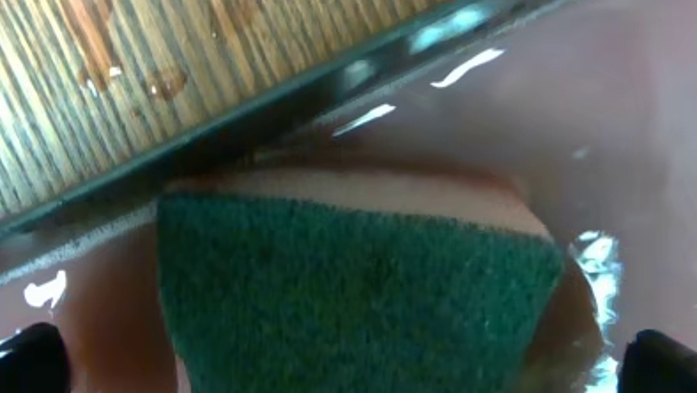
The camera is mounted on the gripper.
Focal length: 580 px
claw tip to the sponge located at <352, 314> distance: 2.2cm
